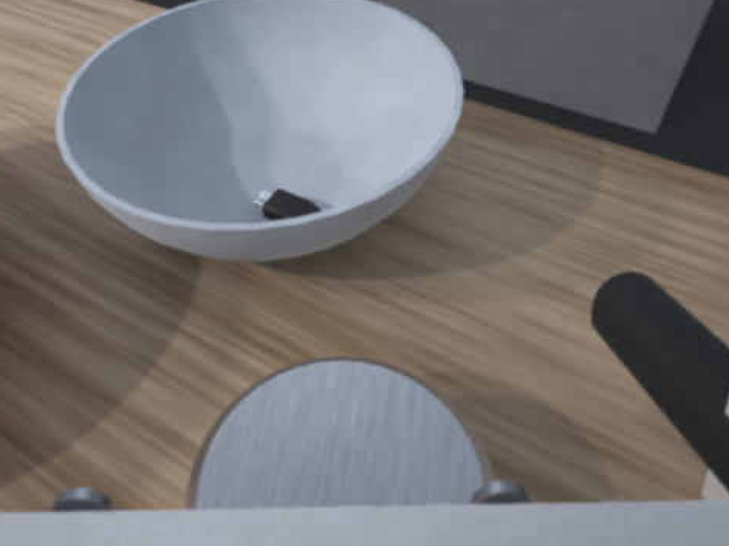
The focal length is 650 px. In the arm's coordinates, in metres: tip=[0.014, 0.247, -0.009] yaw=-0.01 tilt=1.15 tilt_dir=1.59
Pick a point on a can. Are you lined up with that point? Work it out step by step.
Can: pixel (338, 443)
Spot straight below the gripper: (319, 503)
Gap right in the picture ≈ 0.006 m
Gap up in the picture ≈ 0.016 m
Picture right, in the arm's axes = (cos(yaw), sin(yaw)) = (cos(-0.01), sin(-0.01)) = (1.000, -0.010)
Picture up, in the arm's axes = (-sin(yaw), cos(yaw)) = (0.010, 1.000)
Move = gap right × picture right + gap up × picture up = 0.006 × (1.000, -0.010) + 0.016 × (0.010, 1.000) = (0.006, 0.016) m
Goal = tip + move = (0.014, 0.247) + (0.006, 0.016) = (0.020, 0.263) m
Distance to move = √(0.006² + 0.016²) = 0.017 m
Lined up (within 0.02 m)? 0.017 < 0.02, so yes
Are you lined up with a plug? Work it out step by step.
Plug: pixel (284, 204)
Spot straight below the gripper: (319, 503)
Gap right in the picture ≈ -0.011 m
Gap up in the picture ≈ 0.134 m
Picture right, in the arm's axes = (cos(yaw), sin(yaw)) = (cos(-0.01), sin(-0.01)) = (1.000, -0.010)
Picture up, in the arm's axes = (-sin(yaw), cos(yaw)) = (0.010, 1.000)
Move = gap right × picture right + gap up × picture up = -0.011 × (1.000, -0.010) + 0.134 × (0.010, 1.000) = (-0.010, 0.134) m
Goal = tip + move = (0.014, 0.247) + (-0.010, 0.134) = (0.004, 0.381) m
Distance to move = √((-0.010)² + 0.134²) = 0.134 m
Lined up (within 0.02 m)? 0.134 ≥ 0.02, so no
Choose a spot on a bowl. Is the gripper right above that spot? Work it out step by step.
Bowl: pixel (260, 119)
Spot straight below the gripper: (319, 503)
Gap right in the picture ≈ -0.024 m
Gap up in the picture ≈ 0.208 m
Picture right, in the arm's axes = (cos(yaw), sin(yaw)) = (cos(-0.01), sin(-0.01)) = (1.000, -0.010)
Picture up, in the arm's axes = (-sin(yaw), cos(yaw)) = (0.010, 1.000)
Move = gap right × picture right + gap up × picture up = -0.024 × (1.000, -0.010) + 0.208 × (0.010, 1.000) = (-0.022, 0.208) m
Goal = tip + move = (0.014, 0.247) + (-0.022, 0.208) = (-0.008, 0.455) m
Distance to move = √((-0.022)² + 0.208²) = 0.209 m
Lined up (within 0.02 m)? 0.209 ≥ 0.02, so no
